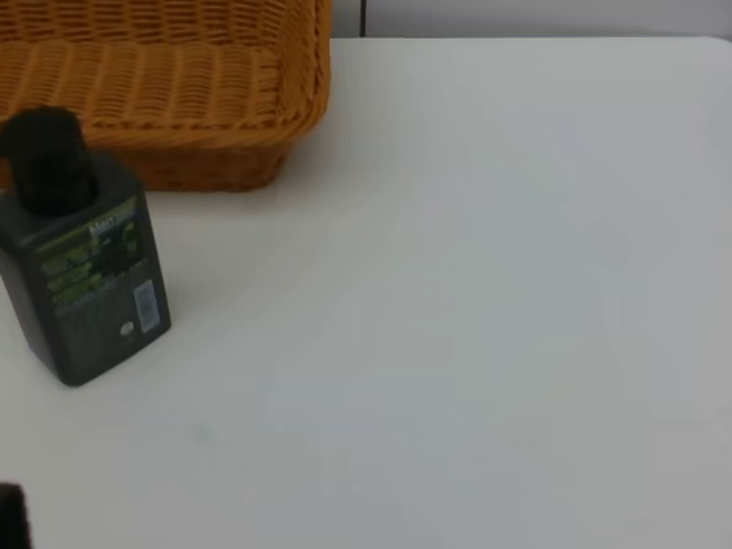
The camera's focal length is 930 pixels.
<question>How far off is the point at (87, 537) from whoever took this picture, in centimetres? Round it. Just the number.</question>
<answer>40</answer>
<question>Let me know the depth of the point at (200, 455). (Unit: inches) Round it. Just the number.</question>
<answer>17</answer>
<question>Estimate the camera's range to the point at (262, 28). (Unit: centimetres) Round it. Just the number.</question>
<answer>65</answer>
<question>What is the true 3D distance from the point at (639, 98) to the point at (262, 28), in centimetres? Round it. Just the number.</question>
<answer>26</answer>
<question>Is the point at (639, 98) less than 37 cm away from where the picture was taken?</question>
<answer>no</answer>
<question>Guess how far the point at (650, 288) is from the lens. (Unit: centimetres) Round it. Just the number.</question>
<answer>51</answer>
